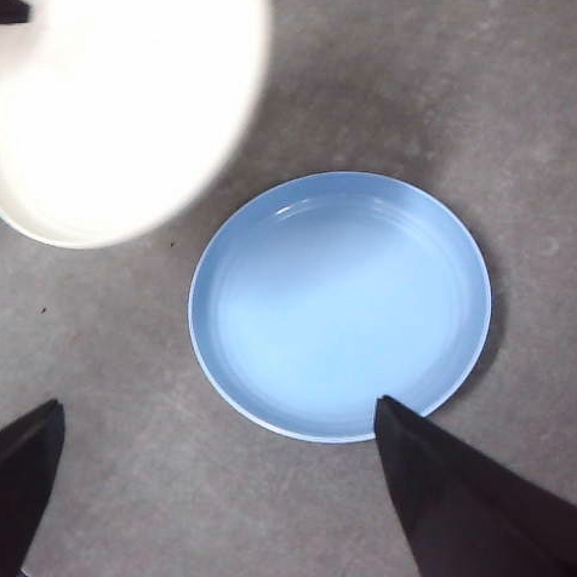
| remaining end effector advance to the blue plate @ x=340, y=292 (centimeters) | 25.7 |
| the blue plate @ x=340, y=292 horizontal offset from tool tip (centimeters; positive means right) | +8.6 |
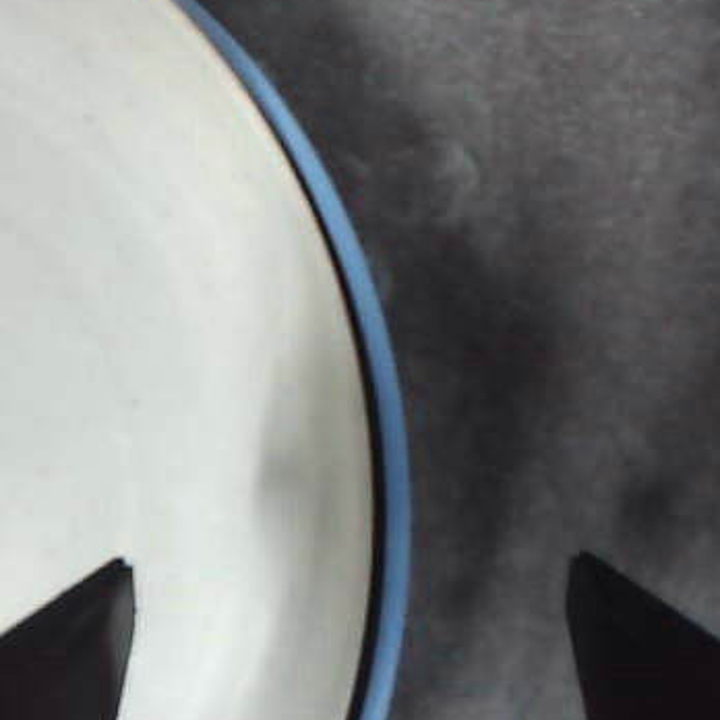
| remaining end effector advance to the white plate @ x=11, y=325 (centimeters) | 4.8 |
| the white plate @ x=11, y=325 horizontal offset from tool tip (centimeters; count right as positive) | -5.8 |
